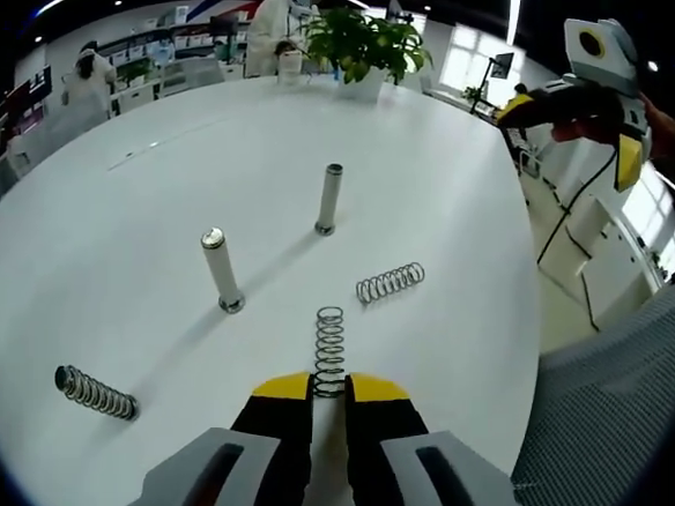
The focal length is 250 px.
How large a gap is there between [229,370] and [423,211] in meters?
0.233

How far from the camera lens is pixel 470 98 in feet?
9.144

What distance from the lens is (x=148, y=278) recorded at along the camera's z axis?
5.52 inches

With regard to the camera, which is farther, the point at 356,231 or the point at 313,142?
the point at 313,142

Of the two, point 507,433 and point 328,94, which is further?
point 328,94

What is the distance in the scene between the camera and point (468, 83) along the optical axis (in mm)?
3540

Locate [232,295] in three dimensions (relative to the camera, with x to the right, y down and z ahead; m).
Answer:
(-0.061, 0.024, 0.131)

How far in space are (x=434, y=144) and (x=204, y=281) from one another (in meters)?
0.490

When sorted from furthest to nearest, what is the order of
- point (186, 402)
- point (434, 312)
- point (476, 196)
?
point (476, 196) > point (434, 312) > point (186, 402)

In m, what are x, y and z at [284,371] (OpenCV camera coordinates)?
(-0.029, 0.064, 0.120)

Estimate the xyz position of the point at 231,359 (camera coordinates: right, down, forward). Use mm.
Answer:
(-59, 59, 118)

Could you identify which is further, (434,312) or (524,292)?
(524,292)

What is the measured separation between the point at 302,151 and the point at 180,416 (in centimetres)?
31.5

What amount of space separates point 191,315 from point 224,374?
45mm

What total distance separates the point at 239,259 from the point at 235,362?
0.077 meters

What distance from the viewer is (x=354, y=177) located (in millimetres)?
276

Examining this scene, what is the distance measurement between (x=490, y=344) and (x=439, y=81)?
5.596 m

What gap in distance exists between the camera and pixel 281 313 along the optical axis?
145 mm

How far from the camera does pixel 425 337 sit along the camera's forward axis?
14.8 cm

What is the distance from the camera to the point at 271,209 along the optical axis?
21.2 centimetres

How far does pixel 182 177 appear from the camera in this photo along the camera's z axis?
23.4 centimetres

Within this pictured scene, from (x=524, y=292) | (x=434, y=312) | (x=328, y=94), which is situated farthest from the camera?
(x=328, y=94)

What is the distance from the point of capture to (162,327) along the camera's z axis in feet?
0.392
